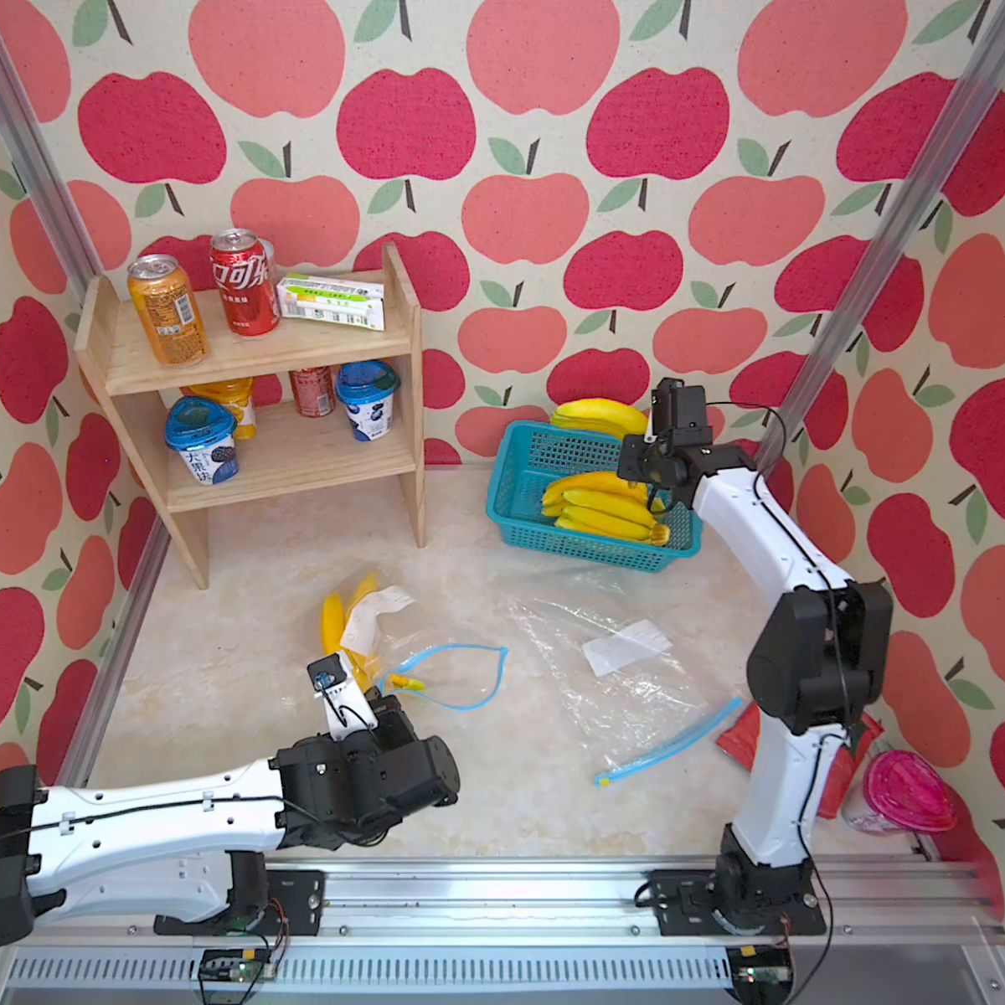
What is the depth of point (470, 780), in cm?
85.6
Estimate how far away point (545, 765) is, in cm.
86.9
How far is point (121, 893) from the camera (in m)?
0.538
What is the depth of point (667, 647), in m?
0.873
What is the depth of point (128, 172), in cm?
84.6
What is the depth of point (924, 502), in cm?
85.3
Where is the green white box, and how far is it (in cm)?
(310, 300), 78.3 cm
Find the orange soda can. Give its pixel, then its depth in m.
(163, 291), 0.668 m
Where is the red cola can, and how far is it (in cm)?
(249, 296), 74.8 cm
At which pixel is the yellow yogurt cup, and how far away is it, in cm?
(235, 394), 90.5 cm
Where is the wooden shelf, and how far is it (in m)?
(290, 456), 0.974 m
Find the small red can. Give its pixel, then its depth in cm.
(313, 390), 96.2 cm
